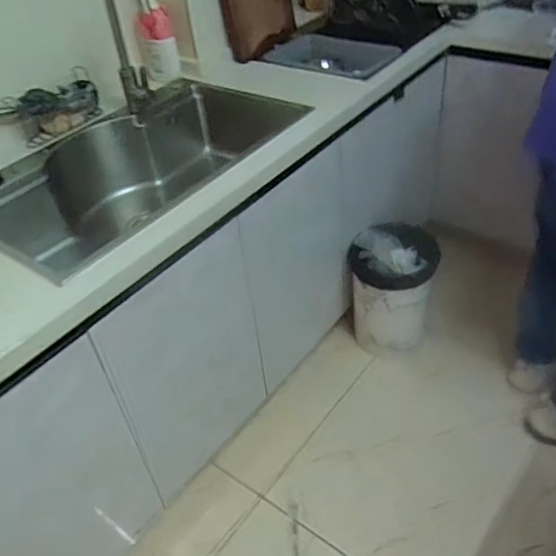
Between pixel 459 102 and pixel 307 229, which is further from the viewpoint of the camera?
pixel 459 102

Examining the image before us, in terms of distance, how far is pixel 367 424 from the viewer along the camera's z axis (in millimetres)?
1625

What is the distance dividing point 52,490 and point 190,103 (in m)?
1.034

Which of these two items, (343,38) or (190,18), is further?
(343,38)

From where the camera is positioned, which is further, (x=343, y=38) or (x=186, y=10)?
(x=343, y=38)

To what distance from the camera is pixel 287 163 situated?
1.223 meters

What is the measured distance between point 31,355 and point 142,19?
3.299 ft

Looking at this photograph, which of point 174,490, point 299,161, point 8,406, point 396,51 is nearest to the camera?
point 8,406

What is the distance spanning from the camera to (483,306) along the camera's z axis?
2216mm

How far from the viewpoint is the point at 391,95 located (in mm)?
1596

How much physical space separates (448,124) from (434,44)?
0.356 meters

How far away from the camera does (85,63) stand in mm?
1530

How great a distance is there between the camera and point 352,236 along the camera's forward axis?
1.688 metres

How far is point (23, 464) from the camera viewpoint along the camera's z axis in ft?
3.362

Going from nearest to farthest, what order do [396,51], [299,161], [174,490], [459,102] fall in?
1. [299,161]
2. [174,490]
3. [396,51]
4. [459,102]

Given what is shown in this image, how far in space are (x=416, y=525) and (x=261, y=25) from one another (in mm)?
1476

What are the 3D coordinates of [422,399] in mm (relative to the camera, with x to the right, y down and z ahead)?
(424, 356, 1663)

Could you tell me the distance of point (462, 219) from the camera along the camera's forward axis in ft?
6.974

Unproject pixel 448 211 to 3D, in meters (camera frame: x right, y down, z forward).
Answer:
(0.643, -0.250, 2.142)

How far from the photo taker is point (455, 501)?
149.8 cm

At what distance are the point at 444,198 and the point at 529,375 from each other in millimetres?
753

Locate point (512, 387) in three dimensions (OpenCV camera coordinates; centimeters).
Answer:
(70.4, 33.0, 170.6)

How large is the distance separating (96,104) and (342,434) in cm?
111.7
